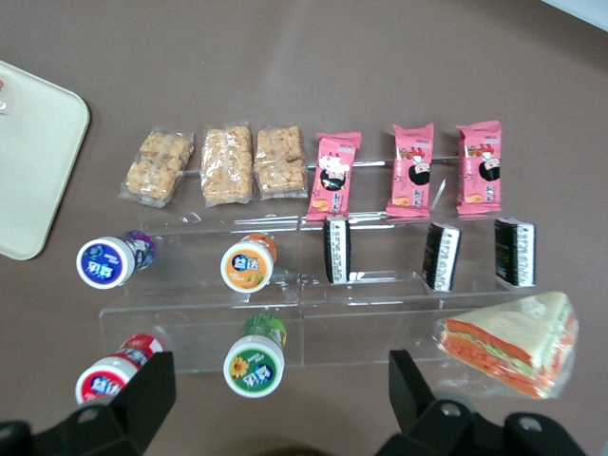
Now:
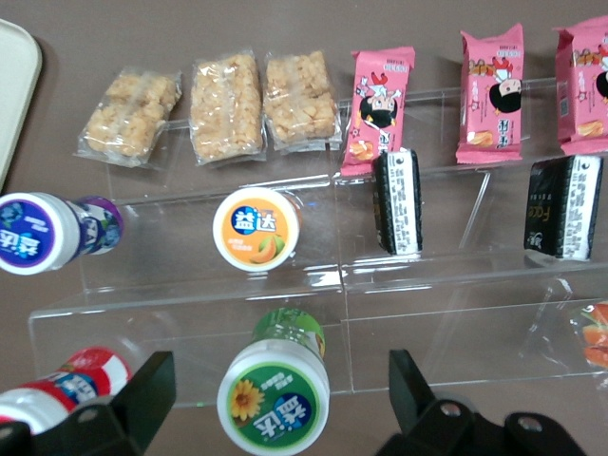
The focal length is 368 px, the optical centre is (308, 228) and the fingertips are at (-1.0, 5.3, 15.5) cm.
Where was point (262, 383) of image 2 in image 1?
[248, 358]
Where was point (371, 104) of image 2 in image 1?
[328, 174]
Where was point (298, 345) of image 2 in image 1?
[268, 339]
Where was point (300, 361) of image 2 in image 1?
[268, 348]
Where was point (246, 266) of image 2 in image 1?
[240, 289]
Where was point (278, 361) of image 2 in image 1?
[256, 347]
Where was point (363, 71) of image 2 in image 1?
[324, 151]
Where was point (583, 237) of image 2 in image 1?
[447, 277]
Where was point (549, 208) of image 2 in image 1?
[431, 257]
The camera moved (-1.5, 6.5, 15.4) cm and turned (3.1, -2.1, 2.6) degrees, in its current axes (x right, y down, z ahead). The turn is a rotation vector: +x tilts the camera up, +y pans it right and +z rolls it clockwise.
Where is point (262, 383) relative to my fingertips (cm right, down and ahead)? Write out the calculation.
In image 1: (248, 358)
Lens distortion: small
Without the rotation = (248, 358) rotated by (-3.1, 2.1, -2.6) degrees = (267, 382)
Shift in x = 267 - 262 = 5 px, too small to triangulate
Depth by eye: about 17.5 cm
Right of the camera = (x - centre x) * depth / focal length = (262 - 308) * 17.5 / 368 = -2.2 cm
Down from the camera = (y - centre y) * depth / focal length = (383 - 228) * 17.5 / 368 = 7.4 cm
From the fingertips = (right, down, depth) - fingertips = (-2.2, 7.4, 17.5) - (-1.0, 5.3, 15.5) = (-1.2, 2.1, 2.0) cm
Would closing now pinch that exact spot? no
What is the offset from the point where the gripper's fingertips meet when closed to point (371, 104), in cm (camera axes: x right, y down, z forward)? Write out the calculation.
In image 1: (328, 174)
Lens distortion: small
Without the rotation = (328, 174) rotated by (-3.1, 2.1, -2.6) degrees = (339, 193)
Shift in y = 193 - 104 = 89 px
Pixels from centre = 193 - 228 = -35 px
Depth = (focal length * move down - pixels from centre * move ahead) / shift = (368 * 6.5 - (-35) * 15.4) / 89 = (2392 - (-539)) / 89 = 2931 / 89 = 32.9 cm
Right of the camera = (x - centre x) * depth / focal length = (371 - 308) * 32.9 / 368 = 5.6 cm
Down from the camera = (y - centre y) * depth / focal length = (104 - 228) * 32.9 / 368 = -11.1 cm
From the fingertips = (right, down, depth) - fingertips = (5.6, -11.1, 32.9) - (-1.0, 5.3, 15.5) = (6.6, -16.4, 17.4) cm
Would closing now pinch that exact spot? no
